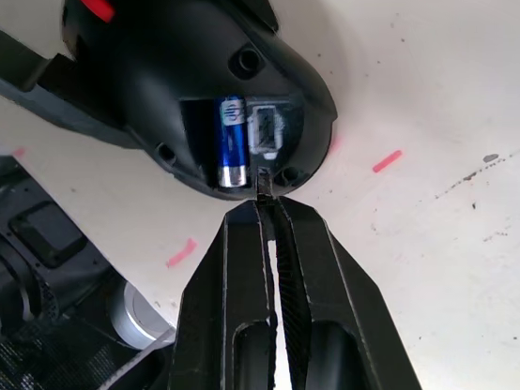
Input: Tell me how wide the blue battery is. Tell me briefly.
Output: About 1.1 cm, judging by the image.
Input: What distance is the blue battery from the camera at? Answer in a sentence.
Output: Its depth is about 12.1 cm.
